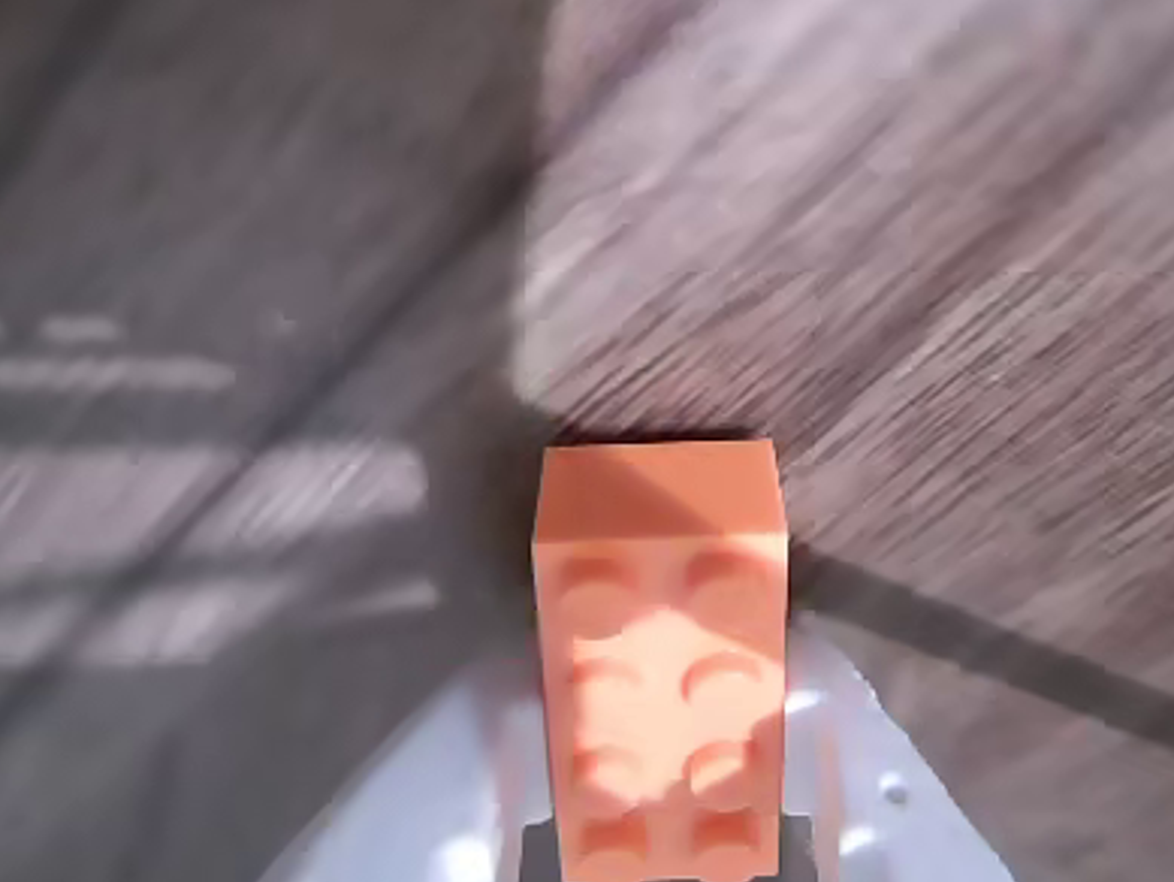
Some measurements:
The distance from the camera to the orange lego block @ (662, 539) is 8.2 centimeters.
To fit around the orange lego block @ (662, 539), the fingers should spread 1.9 centimeters.
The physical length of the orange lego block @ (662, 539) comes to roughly 3.8 centimeters.
